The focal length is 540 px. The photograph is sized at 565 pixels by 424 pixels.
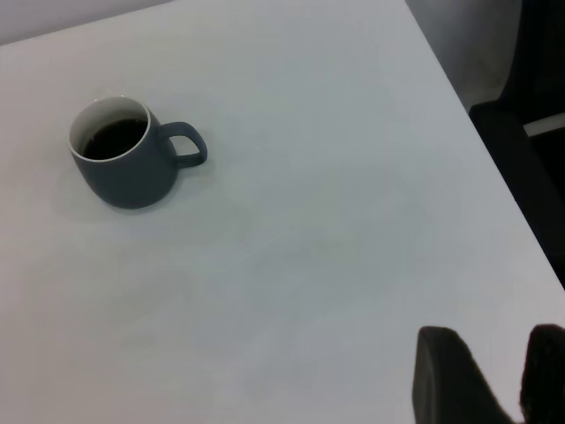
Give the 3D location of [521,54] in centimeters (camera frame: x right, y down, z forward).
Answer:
(35.0, -23.3, 77.8)

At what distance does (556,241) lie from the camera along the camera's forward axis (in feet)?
2.34

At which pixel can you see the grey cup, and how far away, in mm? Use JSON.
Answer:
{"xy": [132, 172], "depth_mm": 515}

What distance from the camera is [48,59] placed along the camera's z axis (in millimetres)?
682

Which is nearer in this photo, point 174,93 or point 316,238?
point 316,238

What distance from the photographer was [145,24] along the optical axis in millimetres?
701

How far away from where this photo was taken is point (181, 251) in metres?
0.53

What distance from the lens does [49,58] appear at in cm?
68.3

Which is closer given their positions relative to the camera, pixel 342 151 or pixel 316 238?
pixel 316 238

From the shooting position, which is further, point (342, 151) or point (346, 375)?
point (342, 151)

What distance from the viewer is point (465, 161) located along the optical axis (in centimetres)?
56.2

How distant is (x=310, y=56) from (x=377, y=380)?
1.268 feet

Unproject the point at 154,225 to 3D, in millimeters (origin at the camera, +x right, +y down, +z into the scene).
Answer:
(-126, 9, 550)

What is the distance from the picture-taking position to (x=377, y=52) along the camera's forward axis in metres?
0.65

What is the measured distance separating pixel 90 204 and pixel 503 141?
0.59 meters

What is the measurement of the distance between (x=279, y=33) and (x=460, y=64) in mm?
351

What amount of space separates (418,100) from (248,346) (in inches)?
13.10

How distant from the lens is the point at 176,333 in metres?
0.49
